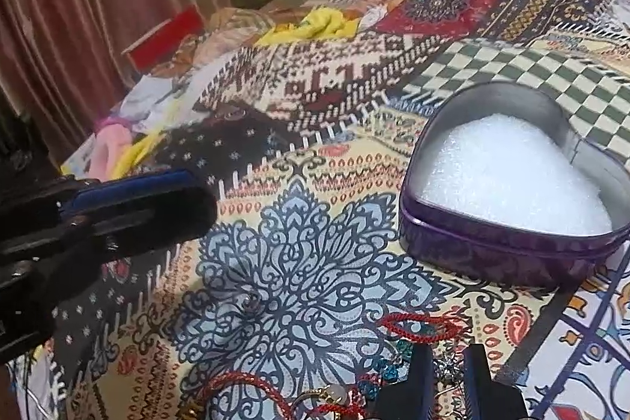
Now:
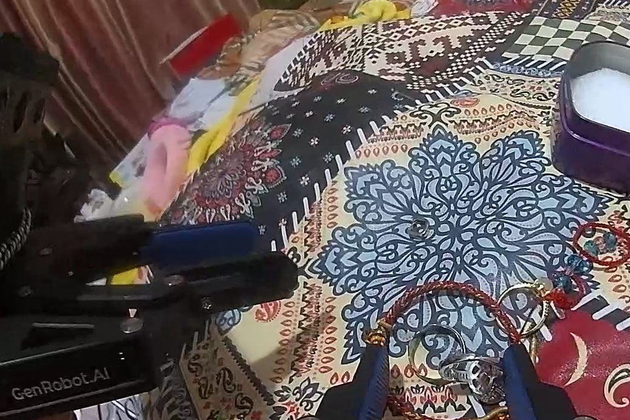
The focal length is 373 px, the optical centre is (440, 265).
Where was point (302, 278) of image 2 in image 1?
[156, 336]
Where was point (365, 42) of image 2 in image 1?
[271, 68]
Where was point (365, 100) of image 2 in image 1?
[239, 144]
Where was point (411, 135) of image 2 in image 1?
[267, 191]
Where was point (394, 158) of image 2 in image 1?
[245, 218]
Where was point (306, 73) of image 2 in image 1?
[220, 95]
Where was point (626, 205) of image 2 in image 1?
[471, 299]
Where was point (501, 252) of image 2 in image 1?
[310, 346]
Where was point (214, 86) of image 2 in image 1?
[162, 86]
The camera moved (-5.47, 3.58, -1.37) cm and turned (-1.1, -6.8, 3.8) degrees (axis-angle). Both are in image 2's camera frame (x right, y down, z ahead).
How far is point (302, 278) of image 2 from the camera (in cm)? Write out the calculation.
In image 1: (156, 336)
Lens distortion: too large to triangulate
Depth ≈ 17.7 cm
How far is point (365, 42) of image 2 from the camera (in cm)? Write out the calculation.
In image 1: (271, 68)
Lens distortion: too large to triangulate
Depth ≈ 28.3 cm
